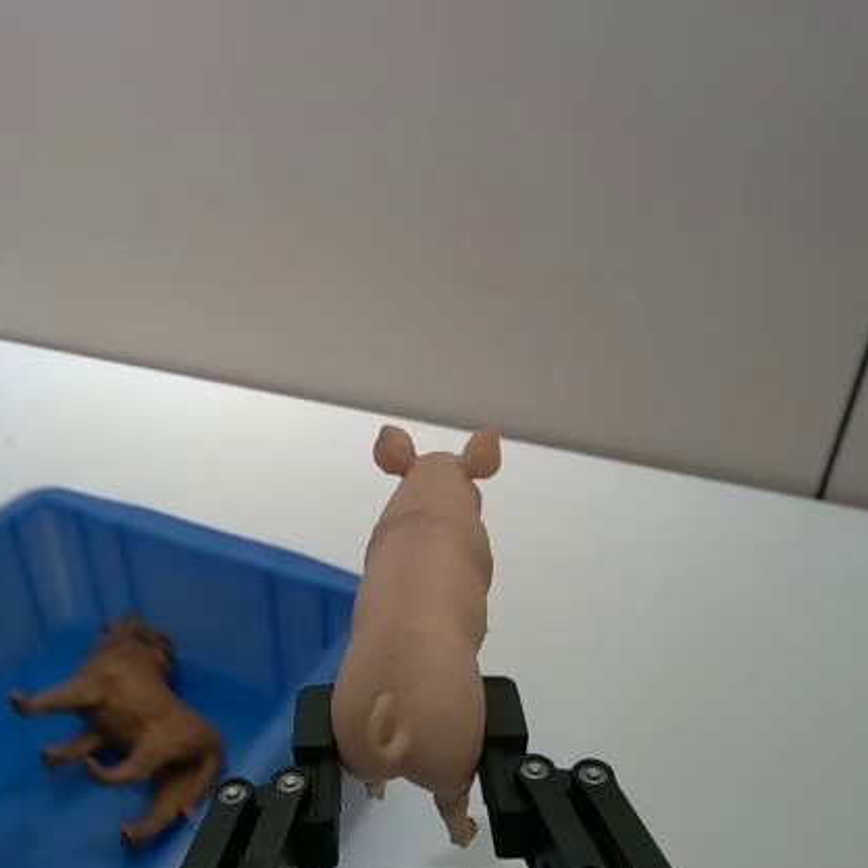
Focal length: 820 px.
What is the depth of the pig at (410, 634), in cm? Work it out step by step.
Real size ≈ 2.5 cm
Endpoints: (353, 631), (484, 639)
Apparent size = √((484 - 353)² + (639 - 631)²) = 131 px
Depth = focal length · real size / apparent size = 820 · 2.5 / 131 = 15.6 cm
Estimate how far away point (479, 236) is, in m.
0.51
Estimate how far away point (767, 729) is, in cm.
34.3
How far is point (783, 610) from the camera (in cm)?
40.7
